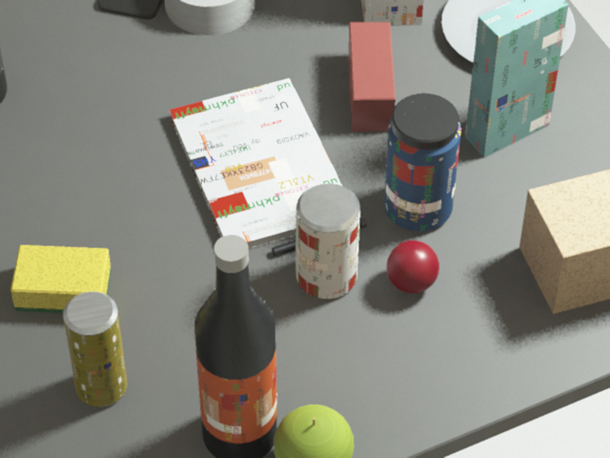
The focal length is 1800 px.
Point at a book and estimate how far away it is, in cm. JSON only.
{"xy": [254, 159], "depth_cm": 204.0}
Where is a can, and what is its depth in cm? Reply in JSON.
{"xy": [95, 348], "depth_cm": 176.2}
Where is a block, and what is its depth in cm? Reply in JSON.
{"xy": [371, 76], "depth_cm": 206.4}
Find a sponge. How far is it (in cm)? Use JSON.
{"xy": [57, 276], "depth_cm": 190.5}
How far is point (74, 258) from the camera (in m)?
1.920
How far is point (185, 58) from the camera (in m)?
2.159
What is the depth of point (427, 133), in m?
1.882
